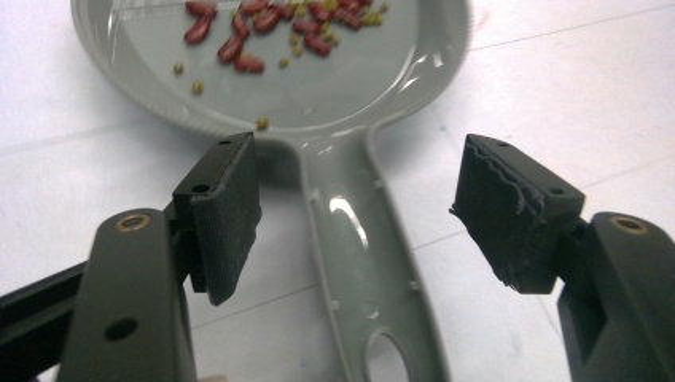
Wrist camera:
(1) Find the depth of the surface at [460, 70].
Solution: 7.3in.
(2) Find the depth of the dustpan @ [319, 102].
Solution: 6.6in.
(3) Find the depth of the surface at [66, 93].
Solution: 6.1in.
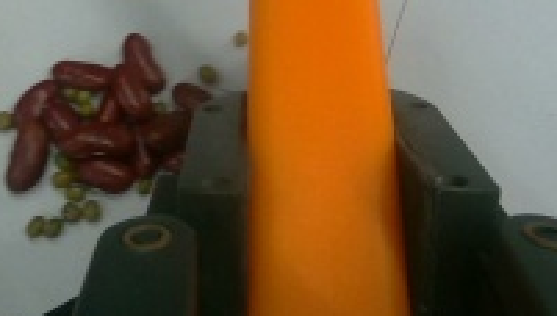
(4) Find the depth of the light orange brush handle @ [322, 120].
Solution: 3.5in.
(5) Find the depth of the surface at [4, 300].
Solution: 5.4in.
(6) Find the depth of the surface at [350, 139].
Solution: 3.5in.
